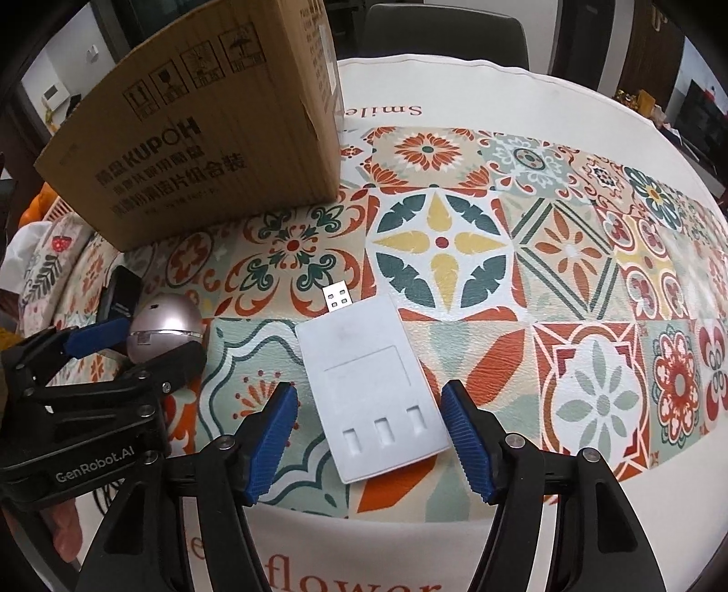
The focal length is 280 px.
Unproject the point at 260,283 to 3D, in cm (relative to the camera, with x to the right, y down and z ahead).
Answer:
(-6.5, -1.8, 15.9)

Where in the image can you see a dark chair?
(446, 36)

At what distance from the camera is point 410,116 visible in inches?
8.80

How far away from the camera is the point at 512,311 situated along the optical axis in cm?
13.6

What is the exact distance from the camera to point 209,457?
0.065m

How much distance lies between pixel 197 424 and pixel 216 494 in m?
0.099

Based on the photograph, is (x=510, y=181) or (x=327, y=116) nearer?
(x=327, y=116)

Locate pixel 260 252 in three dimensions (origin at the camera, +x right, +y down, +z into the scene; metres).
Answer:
(-0.070, -0.040, 0.170)

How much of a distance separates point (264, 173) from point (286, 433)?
144mm

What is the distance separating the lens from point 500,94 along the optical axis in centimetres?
24.5

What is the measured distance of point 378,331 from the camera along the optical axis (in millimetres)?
121

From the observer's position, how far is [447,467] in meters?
0.110

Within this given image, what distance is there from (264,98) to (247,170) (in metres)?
0.052

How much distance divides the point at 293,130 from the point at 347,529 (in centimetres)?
19.9

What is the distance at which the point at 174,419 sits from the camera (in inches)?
5.19

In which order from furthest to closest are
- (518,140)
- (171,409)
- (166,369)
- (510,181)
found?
(518,140) > (510,181) > (171,409) > (166,369)

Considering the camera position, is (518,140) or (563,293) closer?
(563,293)

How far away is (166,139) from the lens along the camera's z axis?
105 millimetres
